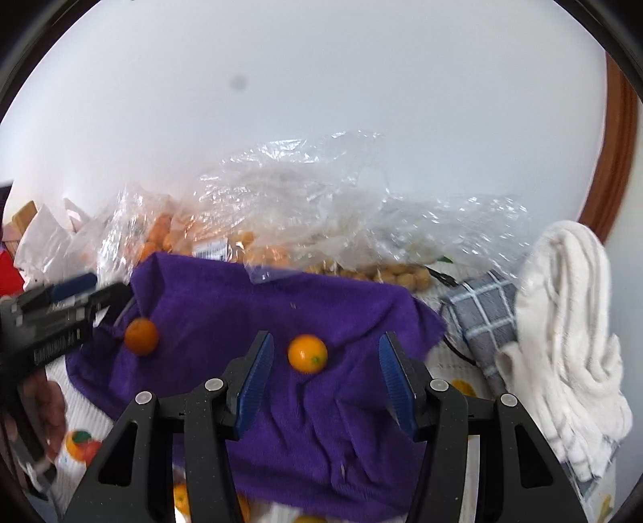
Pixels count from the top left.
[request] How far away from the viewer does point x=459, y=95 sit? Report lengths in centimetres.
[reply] 21
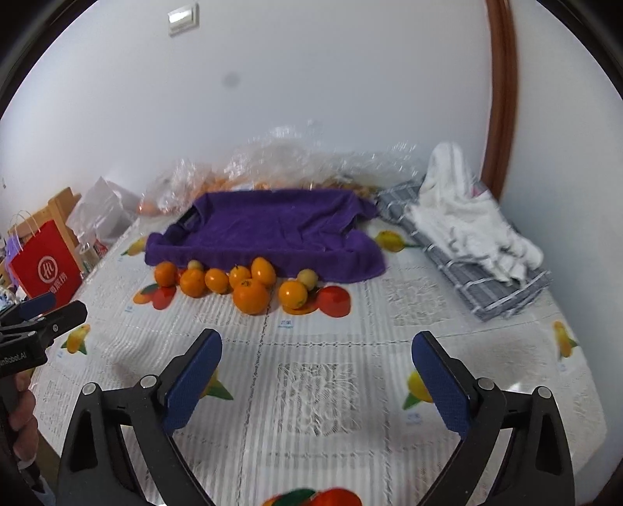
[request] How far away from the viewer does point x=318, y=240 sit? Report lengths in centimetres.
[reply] 37
